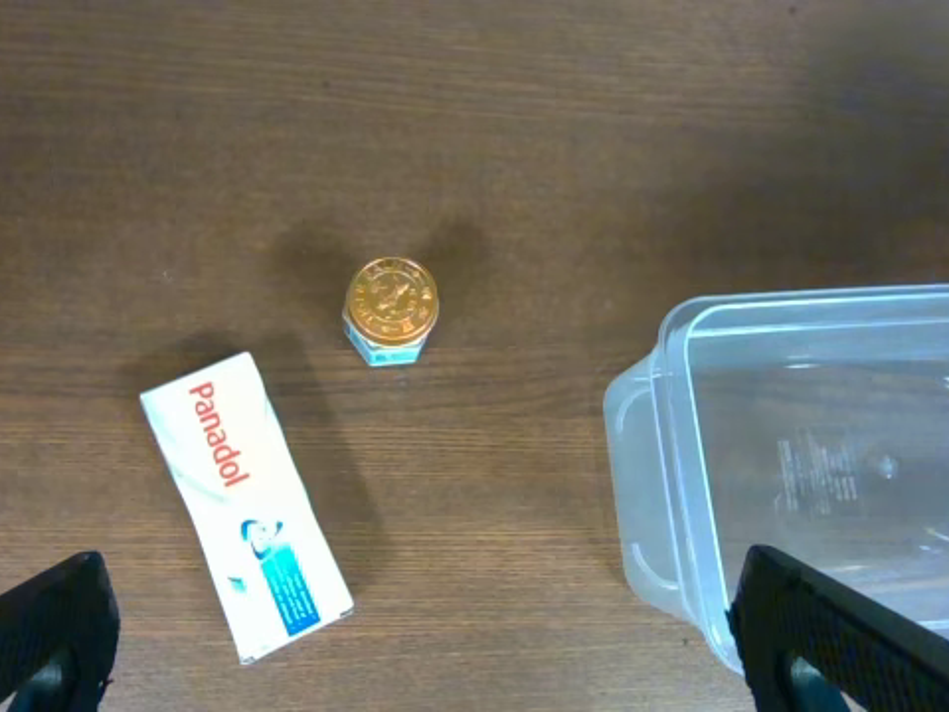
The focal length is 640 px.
Taking the box located at (212, 414) as the fixed target, in which direction, right or left, must the small gold-lidded jar travel within the frame?

left

Compared with the box located at (212, 414), is the small gold-lidded jar down or up in the picture?

up

